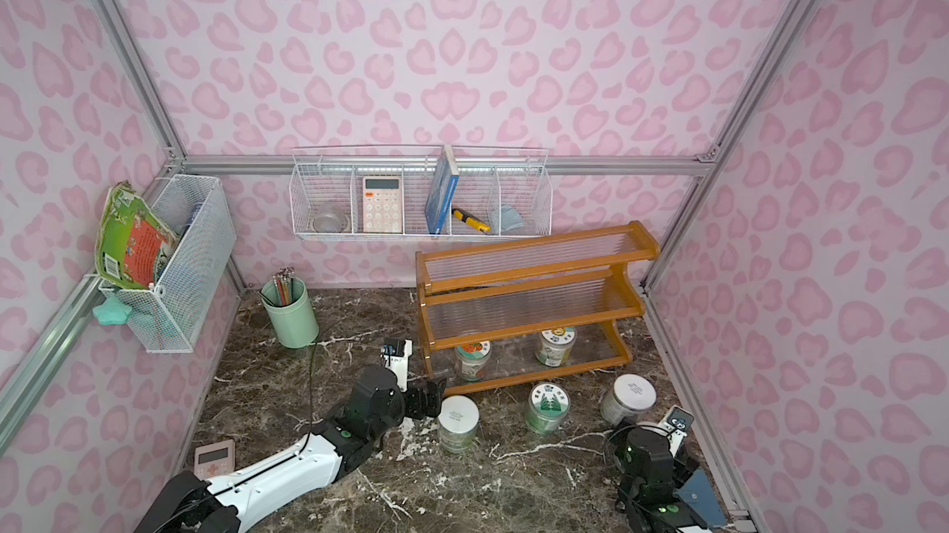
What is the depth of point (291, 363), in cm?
107.2
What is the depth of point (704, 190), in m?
1.002
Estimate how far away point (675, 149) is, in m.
0.967
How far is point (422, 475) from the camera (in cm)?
88.8
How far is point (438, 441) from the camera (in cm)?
93.5
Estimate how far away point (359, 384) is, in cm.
63.6
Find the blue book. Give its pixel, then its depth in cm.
(442, 188), 89.4 cm
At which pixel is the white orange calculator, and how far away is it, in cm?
(382, 196), 95.5 cm
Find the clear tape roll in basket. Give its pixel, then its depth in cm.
(323, 222), 98.3 cm
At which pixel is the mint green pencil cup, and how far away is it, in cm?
(294, 324), 103.5 cm
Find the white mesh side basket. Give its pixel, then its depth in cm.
(171, 316), 74.3 cm
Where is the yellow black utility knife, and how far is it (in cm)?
(476, 223), 96.5 cm
